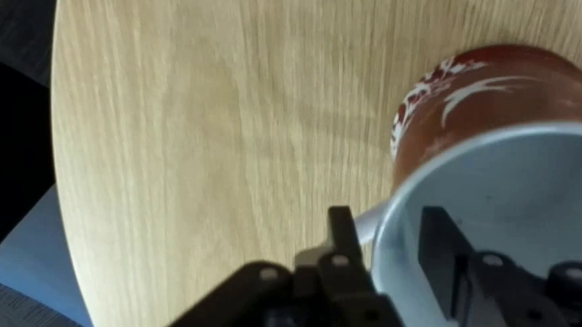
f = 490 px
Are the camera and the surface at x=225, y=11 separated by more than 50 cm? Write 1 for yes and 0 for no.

0

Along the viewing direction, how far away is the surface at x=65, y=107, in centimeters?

26.6

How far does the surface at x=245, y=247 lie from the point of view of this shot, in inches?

11.0

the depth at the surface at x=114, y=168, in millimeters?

276

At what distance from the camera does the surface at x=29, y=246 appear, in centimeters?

73.2

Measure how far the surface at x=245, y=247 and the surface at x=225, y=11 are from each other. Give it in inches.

5.1

